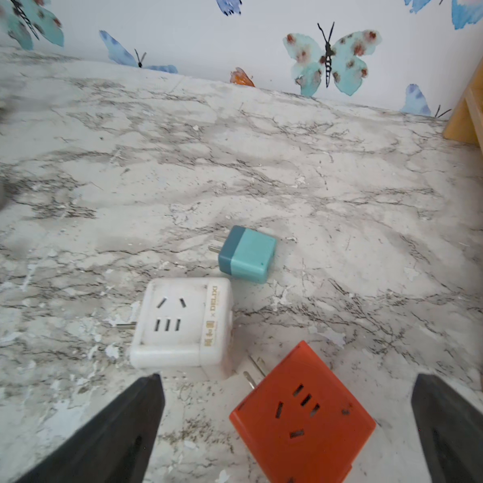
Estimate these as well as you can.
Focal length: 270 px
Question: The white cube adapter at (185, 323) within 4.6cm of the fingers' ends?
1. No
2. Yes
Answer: 1. No

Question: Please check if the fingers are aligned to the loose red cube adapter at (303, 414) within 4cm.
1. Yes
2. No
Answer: 2. No

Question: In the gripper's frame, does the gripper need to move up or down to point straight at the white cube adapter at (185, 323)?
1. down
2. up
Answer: 1. down

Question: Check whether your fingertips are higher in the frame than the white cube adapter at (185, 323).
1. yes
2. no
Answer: 2. no

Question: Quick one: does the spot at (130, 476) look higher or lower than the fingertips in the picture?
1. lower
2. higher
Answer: 1. lower

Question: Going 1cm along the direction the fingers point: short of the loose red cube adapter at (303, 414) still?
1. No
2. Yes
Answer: 2. Yes

